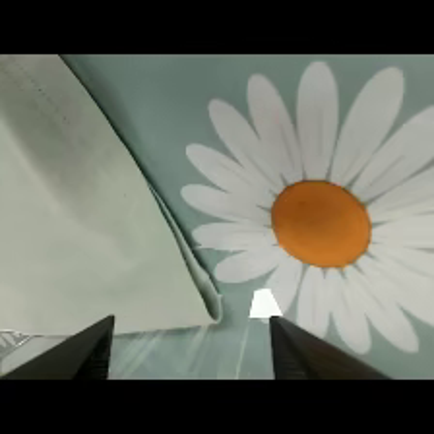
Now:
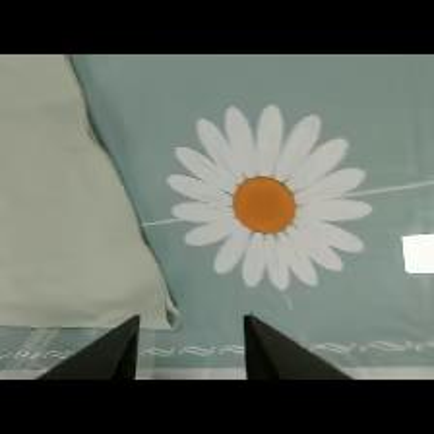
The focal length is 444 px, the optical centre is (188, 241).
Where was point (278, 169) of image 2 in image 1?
[335, 167]
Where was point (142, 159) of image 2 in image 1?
[146, 165]
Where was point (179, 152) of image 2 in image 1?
[190, 152]
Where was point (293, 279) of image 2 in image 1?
[376, 339]
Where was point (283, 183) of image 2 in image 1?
[347, 188]
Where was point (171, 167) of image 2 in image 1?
[183, 174]
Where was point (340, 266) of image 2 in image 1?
out of view
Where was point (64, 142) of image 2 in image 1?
[57, 149]
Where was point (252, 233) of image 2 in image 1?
[306, 267]
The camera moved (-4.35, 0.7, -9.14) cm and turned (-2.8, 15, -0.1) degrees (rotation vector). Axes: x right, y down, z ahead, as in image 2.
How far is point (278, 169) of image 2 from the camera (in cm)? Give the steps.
Same point in image 1: (335, 167)
Lens distortion: small
Corrected for the turn = (335, 167) rotated by (2.8, -15, 0.1) degrees = (215, 149)
Parallax in x = 215 − 278 = -63 px
Pixels from centre = 215 − 188 = 27 px
Depth = (focal length × move right − pixels from centre × move ahead) / parallax = (444 × (-4.35) − 27 × (-9.14)) / (-63) = (-1931.4 − (-246.78)) / (-63) = -1684.62 / (-63) = 26.7 cm
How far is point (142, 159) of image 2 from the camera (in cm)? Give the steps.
Same point in image 1: (146, 165)
Lens distortion: small
Corrected for the turn = (146, 165) rotated by (2.8, -15, 0.1) degrees = (22, 137)
Parallax in x = 22 − 142 = -120 px
Pixels from centre = 22 − 188 = -166 px
Depth = (focal length × move right − pixels from centre × move ahead) / parallax = (444 × (-4.35) − (-166) × (-9.14)) / (-120) = (-1931.4 − 1517.24) / (-120) = -3448.64 / (-120) = 28.7 cm
